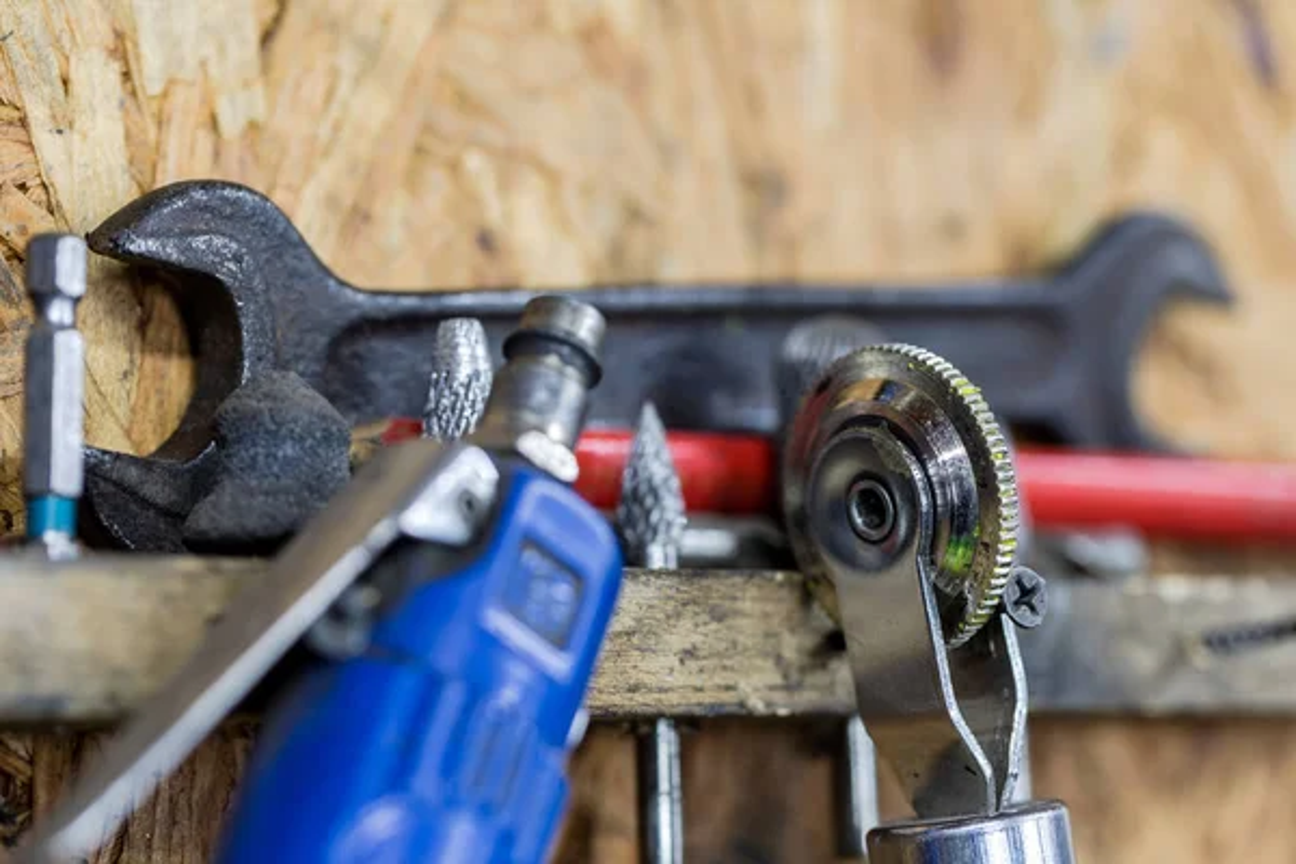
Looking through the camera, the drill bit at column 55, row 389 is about 20.7 cm away.
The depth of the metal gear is 22.2 cm.
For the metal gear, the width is 3.1 cm.
